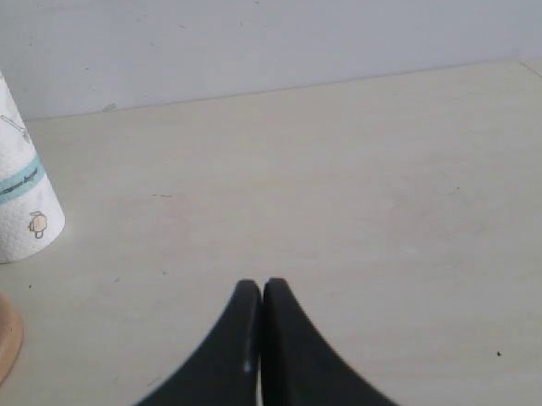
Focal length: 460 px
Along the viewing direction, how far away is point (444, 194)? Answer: 426 mm
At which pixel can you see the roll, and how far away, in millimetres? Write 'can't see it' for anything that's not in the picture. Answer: (2, 171), 378 mm
